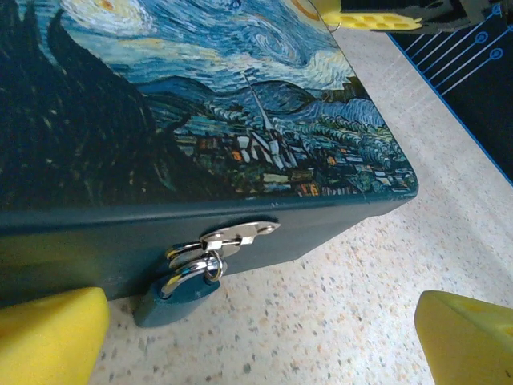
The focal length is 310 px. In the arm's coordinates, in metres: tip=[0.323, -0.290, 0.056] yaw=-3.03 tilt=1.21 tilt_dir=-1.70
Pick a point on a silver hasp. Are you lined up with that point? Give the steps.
Silver hasp: pixel (240, 233)
Going straight down, the gripper lands at: (200, 337)
Gap right in the picture ≈ -0.017 m (measured parallel to the ground, though from here the point appears right of the landing spot)
Gap up in the picture ≈ 0.011 m
Picture right, in the arm's axes = (cos(yaw), sin(yaw)) = (cos(-3.03), sin(-3.03)) = (-0.994, -0.111)
Picture up, in the arm's axes = (-sin(yaw), cos(yaw)) = (0.111, -0.994)
Move = gap right · picture right + gap up · picture up = -0.017 · (-0.994, -0.111) + 0.011 · (0.111, -0.994) = (0.018, -0.009) m
Goal = tip + move = (0.323, -0.290) + (0.018, -0.009) = (0.341, -0.299) m
Distance to move = √(0.018² + (-0.009)²) = 0.02012 m
Lined up (within 0.02 m)? 0.02012 ≥ 0.02, so no
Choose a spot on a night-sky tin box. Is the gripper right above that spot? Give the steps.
Night-sky tin box: pixel (240, 104)
Going straight down, the gripper lands at: (200, 337)
Gap right in the picture ≈ -0.026 m (measured parallel to the ground, though from here the point appears right of the landing spot)
Gap up in the picture ≈ 0.042 m
Picture right, in the arm's axes = (cos(yaw), sin(yaw)) = (cos(-3.03), sin(-3.03)) = (-0.994, -0.111)
Picture up, in the arm's axes = (-sin(yaw), cos(yaw)) = (0.111, -0.994)
Move = gap right · picture right + gap up · picture up = -0.026 · (-0.994, -0.111) + 0.042 · (0.111, -0.994) = (0.031, -0.039) m
Goal = tip + move = (0.323, -0.290) + (0.031, -0.039) = (0.354, -0.329) m
Distance to move = √(0.031² + (-0.039)²) = 0.050 m
Lined up (within 0.02 m)? 0.050 ≥ 0.02, so no
